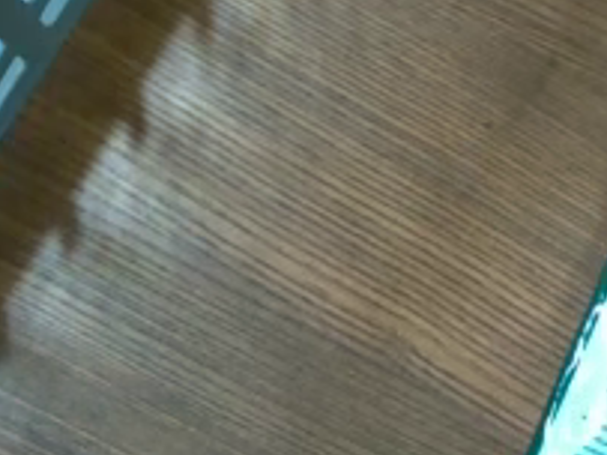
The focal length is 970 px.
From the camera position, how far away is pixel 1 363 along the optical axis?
0.934 ft

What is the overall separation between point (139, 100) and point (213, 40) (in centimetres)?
2.8

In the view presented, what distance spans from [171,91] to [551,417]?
143mm

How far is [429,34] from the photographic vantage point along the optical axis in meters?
0.285

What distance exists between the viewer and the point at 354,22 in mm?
287

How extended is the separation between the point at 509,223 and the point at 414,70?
53mm

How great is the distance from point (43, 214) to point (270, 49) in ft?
0.265

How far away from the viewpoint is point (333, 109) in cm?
28.5

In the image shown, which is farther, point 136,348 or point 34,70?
point 136,348

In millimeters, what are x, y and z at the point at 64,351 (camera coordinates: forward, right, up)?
(284, -67, -35)

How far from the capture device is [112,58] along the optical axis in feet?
0.952

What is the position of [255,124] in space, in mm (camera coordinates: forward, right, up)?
(286, -13, 30)

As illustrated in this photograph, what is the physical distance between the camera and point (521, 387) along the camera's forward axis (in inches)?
10.81

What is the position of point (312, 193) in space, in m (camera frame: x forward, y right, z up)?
(0.283, 0.003, 0.010)

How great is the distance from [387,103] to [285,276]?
0.059 m

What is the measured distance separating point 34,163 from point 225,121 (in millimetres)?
56

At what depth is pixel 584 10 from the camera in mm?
283

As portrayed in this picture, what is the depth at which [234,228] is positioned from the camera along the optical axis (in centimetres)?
28.4

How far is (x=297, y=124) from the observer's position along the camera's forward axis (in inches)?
11.23

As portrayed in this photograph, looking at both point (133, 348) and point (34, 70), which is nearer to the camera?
point (34, 70)
